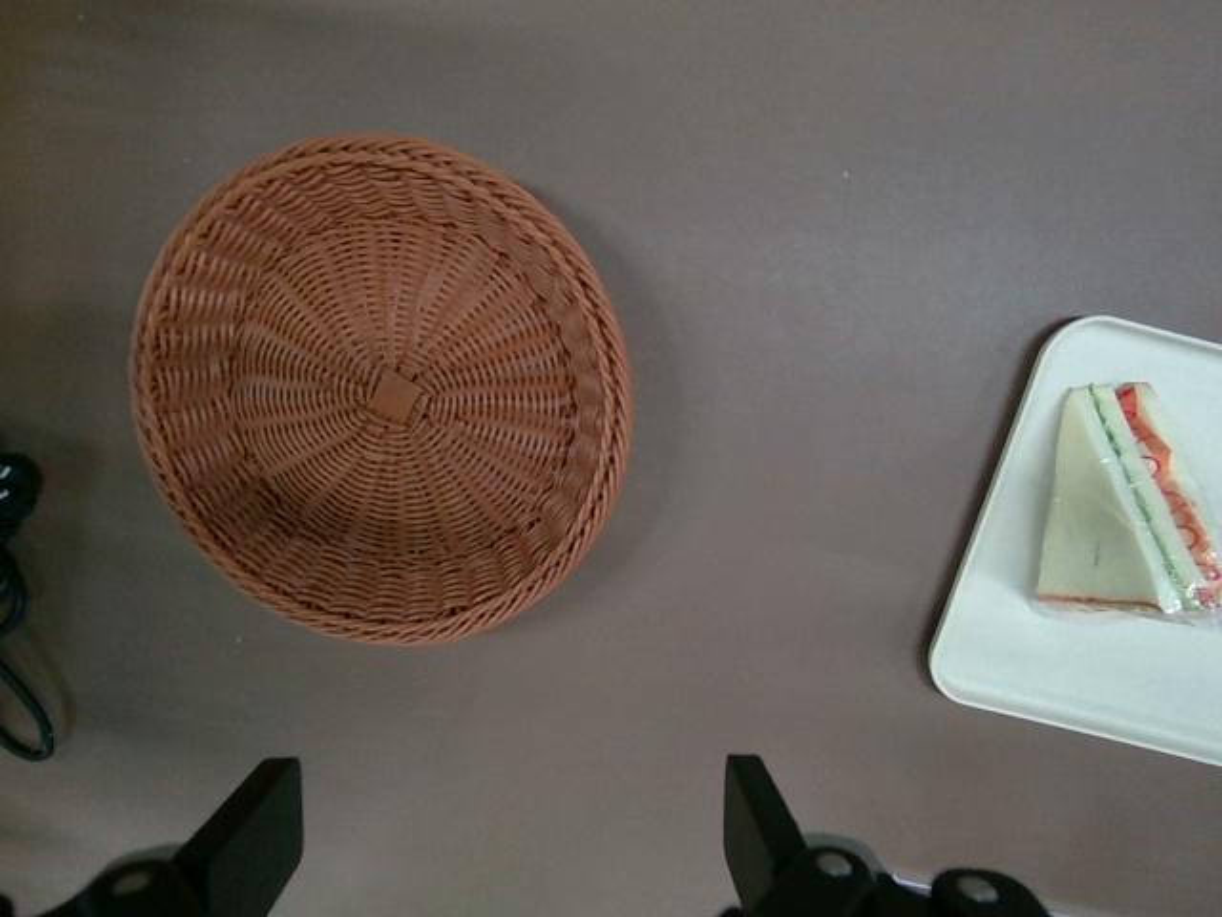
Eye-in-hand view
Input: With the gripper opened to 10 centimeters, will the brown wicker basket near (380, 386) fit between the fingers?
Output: no
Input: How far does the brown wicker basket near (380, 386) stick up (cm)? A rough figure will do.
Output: 6
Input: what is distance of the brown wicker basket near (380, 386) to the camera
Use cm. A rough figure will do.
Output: 46
